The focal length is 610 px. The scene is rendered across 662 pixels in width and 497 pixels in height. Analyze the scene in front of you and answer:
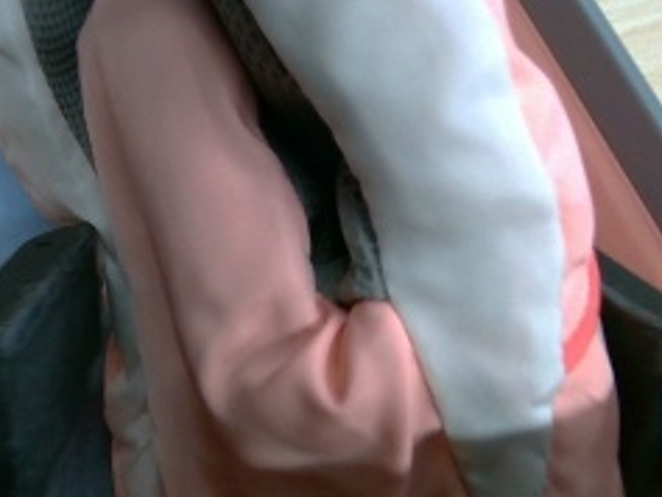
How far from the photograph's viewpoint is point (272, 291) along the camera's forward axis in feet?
0.204

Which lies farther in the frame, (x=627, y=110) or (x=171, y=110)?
(x=627, y=110)

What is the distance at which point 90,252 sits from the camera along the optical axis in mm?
84

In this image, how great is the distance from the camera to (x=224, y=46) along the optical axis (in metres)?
0.064

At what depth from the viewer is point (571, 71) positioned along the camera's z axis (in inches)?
5.30

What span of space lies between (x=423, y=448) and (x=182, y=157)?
3.8cm

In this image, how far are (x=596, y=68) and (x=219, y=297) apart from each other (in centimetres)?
10.4

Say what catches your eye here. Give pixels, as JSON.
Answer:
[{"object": "pink-and-white glove", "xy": [325, 255]}]

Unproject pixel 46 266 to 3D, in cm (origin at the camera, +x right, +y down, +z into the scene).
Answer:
(-3.8, 0.3, 7.8)

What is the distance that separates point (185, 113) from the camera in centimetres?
6.2

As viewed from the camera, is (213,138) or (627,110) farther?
(627,110)

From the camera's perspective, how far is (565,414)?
2.62 inches

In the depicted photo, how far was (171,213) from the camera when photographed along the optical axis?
0.204 ft

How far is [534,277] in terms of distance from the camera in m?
0.061

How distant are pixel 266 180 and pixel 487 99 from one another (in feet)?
0.074

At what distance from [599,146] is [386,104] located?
0.310ft

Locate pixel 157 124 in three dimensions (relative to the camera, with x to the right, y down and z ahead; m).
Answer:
(-0.018, -0.013, 0.062)

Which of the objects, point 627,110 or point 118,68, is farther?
point 627,110
